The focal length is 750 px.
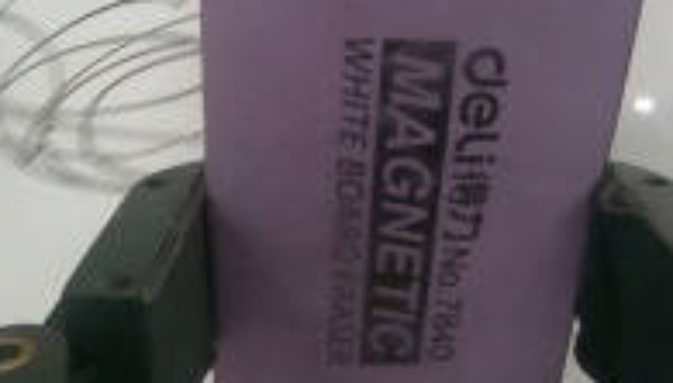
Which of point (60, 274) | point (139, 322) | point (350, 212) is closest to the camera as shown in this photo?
point (139, 322)

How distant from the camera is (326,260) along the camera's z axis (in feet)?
0.30

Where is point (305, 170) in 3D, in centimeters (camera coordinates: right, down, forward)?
(-0.4, -0.2, 8.7)

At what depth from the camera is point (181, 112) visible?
19.9 cm

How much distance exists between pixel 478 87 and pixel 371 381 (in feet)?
0.13

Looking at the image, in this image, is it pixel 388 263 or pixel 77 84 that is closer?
pixel 388 263

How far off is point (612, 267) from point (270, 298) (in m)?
0.04

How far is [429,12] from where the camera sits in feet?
0.26

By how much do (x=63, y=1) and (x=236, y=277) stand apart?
0.519ft

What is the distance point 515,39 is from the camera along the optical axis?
8.1cm

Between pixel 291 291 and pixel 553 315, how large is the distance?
1.29 inches

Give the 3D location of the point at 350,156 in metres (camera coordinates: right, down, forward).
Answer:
(0.002, -0.004, 0.086)

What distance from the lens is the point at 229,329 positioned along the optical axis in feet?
0.31

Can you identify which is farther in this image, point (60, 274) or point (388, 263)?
point (60, 274)

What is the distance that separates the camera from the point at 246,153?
87mm

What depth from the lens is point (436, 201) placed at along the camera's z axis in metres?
0.09

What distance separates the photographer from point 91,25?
0.702 ft

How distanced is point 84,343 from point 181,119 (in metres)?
0.14

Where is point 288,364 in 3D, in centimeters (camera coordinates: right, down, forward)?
(-0.6, 2.2, 9.6)

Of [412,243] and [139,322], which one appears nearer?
[139,322]

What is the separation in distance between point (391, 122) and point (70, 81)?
0.15 metres

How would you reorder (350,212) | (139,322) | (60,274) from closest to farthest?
1. (139,322)
2. (350,212)
3. (60,274)

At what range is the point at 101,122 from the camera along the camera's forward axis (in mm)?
207
